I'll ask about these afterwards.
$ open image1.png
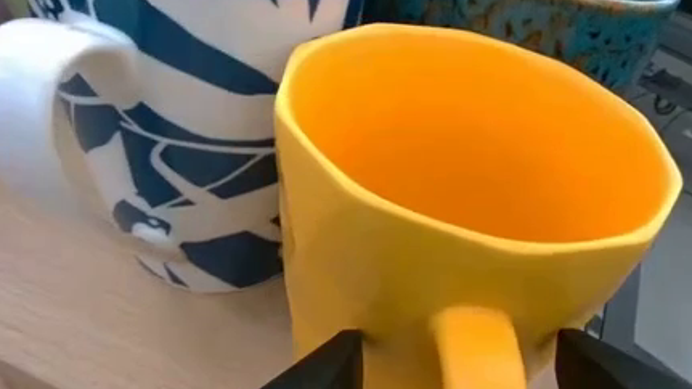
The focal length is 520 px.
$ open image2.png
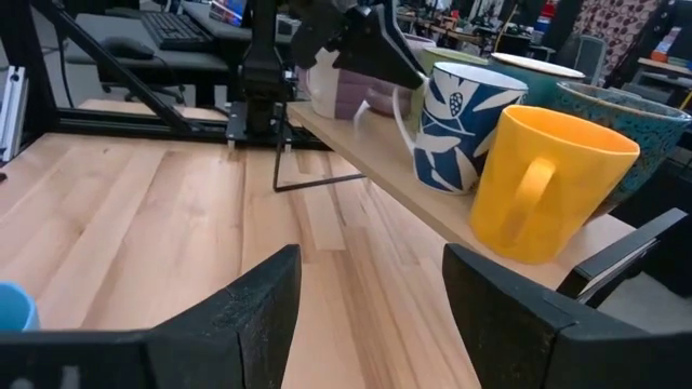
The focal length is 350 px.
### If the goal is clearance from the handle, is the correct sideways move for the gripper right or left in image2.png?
Left

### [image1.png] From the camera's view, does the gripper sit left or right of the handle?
Right

